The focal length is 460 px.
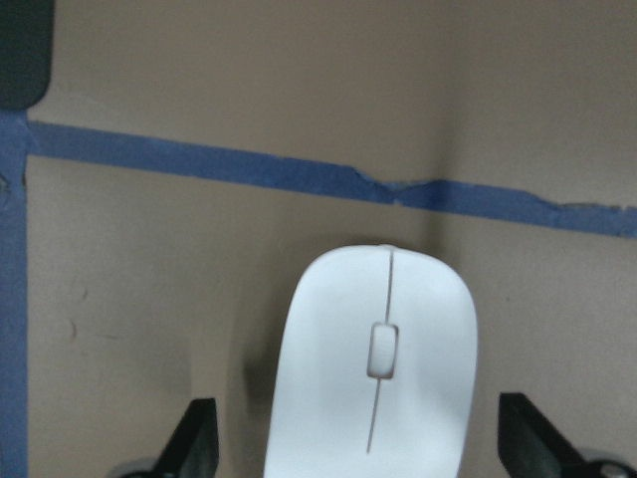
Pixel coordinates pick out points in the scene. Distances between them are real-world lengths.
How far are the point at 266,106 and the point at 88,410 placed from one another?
0.12 m

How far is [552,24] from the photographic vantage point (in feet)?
0.42

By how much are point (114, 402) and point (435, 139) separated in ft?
0.45

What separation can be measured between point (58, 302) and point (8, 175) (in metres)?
0.04

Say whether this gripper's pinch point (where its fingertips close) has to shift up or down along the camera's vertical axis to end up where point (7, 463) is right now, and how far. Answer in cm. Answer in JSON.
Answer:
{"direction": "down", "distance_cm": 2.2}

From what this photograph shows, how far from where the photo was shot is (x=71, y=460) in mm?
163

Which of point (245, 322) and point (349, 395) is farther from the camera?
point (245, 322)

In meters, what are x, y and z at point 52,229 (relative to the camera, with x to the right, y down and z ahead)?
(-0.083, -0.003, 0.143)

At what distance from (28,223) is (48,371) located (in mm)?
51

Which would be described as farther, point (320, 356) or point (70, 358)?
point (70, 358)

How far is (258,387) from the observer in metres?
0.16

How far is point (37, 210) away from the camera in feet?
0.47

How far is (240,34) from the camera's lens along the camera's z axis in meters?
0.13

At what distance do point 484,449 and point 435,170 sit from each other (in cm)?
10.0

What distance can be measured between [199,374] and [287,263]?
49 millimetres

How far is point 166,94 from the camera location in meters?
0.13

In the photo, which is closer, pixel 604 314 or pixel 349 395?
pixel 349 395

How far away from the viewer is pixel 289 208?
0.14 meters

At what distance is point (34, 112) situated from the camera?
0.14 metres

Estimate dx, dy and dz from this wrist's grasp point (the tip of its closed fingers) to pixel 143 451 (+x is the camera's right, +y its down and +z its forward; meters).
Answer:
(-0.074, 0.017, 0.002)

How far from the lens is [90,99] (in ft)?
0.44

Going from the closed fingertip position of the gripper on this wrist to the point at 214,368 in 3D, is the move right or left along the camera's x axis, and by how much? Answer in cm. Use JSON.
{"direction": "left", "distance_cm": 4.7}

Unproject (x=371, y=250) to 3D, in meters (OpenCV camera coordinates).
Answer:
(0.014, 0.003, 0.131)

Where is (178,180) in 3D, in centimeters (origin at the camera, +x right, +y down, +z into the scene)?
(-4.3, -1.8, 14.0)

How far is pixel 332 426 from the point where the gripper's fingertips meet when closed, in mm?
31
